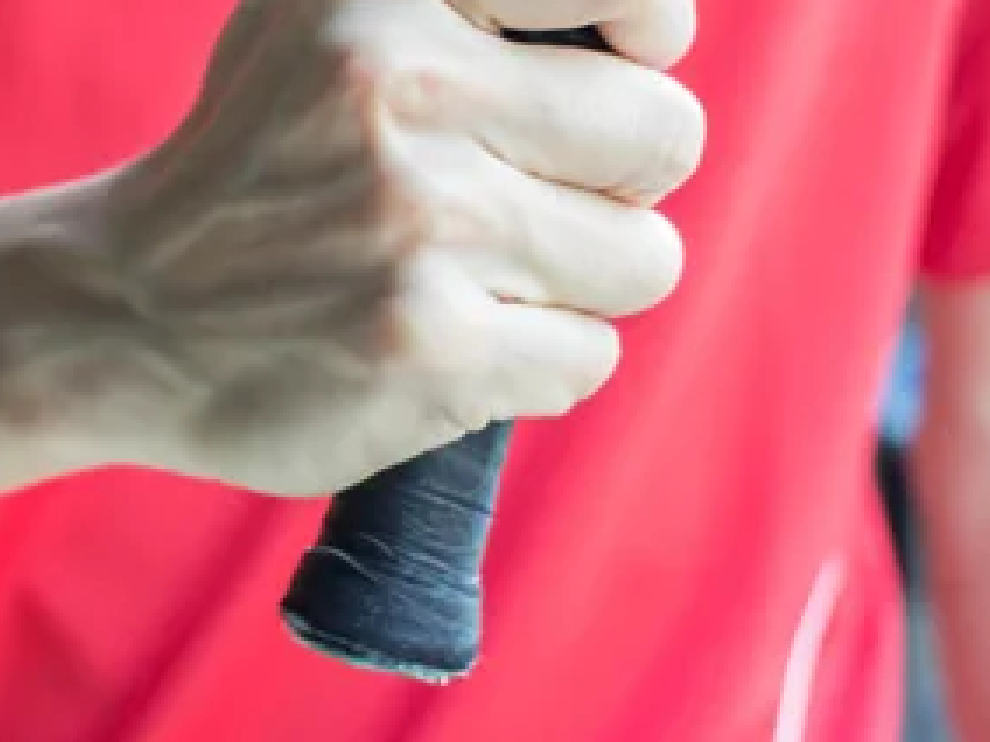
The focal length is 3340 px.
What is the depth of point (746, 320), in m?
0.712
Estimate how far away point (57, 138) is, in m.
0.683
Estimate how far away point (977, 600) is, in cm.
80.0
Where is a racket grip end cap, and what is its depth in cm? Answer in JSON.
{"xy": [379, 621], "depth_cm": 56.4}
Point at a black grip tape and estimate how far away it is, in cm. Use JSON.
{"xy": [449, 491], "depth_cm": 57.4}
